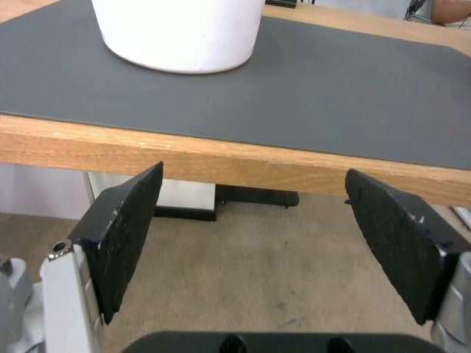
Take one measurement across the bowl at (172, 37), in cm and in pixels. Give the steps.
Physical span ≈ 16.7 cm
Opposite edges: (102, 37), (256, 37)
Span in pixels = 256 - 102 = 154 px
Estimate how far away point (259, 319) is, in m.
0.879
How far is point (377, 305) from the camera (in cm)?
97.0
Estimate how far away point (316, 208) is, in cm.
129.9
